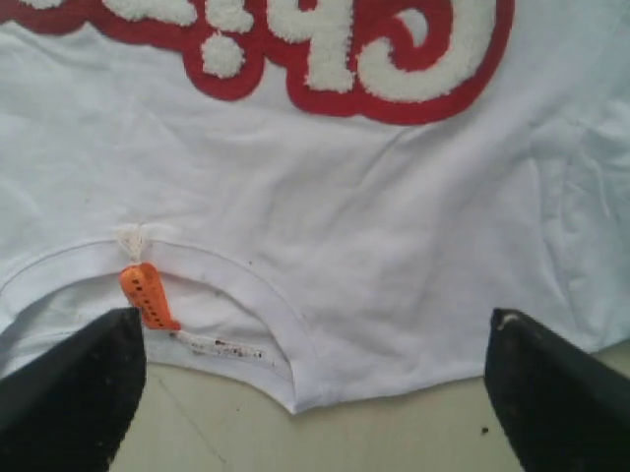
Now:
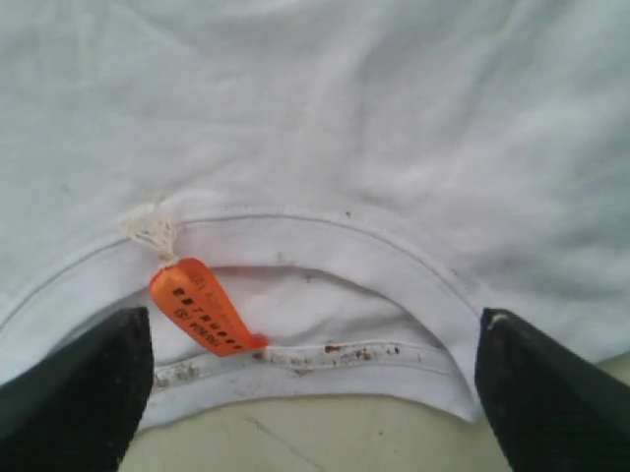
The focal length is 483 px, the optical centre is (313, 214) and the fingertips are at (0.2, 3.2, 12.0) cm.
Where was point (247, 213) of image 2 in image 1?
[191, 245]
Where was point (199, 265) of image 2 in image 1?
[152, 268]
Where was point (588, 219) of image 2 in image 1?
[385, 306]
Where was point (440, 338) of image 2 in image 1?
[286, 354]
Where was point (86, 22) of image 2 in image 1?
[130, 117]
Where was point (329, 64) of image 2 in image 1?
[258, 177]
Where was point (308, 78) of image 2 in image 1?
[245, 181]
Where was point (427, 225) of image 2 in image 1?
[294, 282]
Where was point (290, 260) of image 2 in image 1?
[209, 280]
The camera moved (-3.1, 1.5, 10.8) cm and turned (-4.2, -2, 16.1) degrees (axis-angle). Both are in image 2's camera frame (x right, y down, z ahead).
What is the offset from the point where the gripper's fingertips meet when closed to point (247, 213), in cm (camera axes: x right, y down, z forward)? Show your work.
Same point in image 1: (191, 245)
Lens distortion: small, but the point shifts too little to triangulate reliably
Depth ≈ 16.2 cm
Right of the camera = (x − centre x) × depth / focal length = (247 − 313) × 16.2 / 483 = -2.2 cm
Down from the camera = (y − centre y) × depth / focal length = (213 − 214) × 16.2 / 483 = 0.0 cm
Offset = (right, down, depth) − fingertips = (-2.2, 0.0, 16.2) − (0.2, 3.2, 12.0) = (-2.4, -3.2, 4.2) cm
Between the fingers? no
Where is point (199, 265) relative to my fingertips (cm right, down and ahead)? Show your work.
Same point in image 1: (152, 268)
Lens distortion: small, but the point shifts too little to triangulate reliably
Depth ≈ 15.7 cm
Right of the camera = (x − centre x) × depth / focal length = (199 − 313) × 15.7 / 483 = -3.7 cm
Down from the camera = (y − centre y) × depth / focal length = (265 − 214) × 15.7 / 483 = 1.7 cm
Offset = (right, down, depth) − fingertips = (-3.7, 1.7, 15.7) − (0.2, 3.2, 12.0) = (-3.9, -1.5, 3.7) cm
Between the fingers? no
